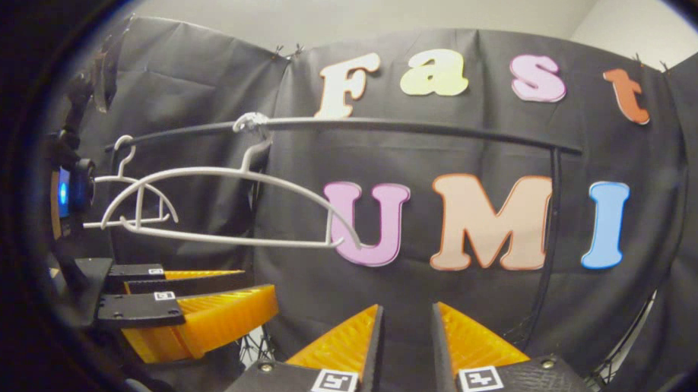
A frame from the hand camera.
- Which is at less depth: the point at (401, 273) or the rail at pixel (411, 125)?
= rail at pixel (411, 125)
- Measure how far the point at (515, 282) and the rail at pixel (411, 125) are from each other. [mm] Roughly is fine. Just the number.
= 640
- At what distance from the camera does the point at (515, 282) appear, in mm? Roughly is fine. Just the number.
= 566
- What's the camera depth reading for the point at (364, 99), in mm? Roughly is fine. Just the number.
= 880
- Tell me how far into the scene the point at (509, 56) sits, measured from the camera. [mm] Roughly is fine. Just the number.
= 612
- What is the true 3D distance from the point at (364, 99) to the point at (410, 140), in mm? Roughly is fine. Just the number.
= 296
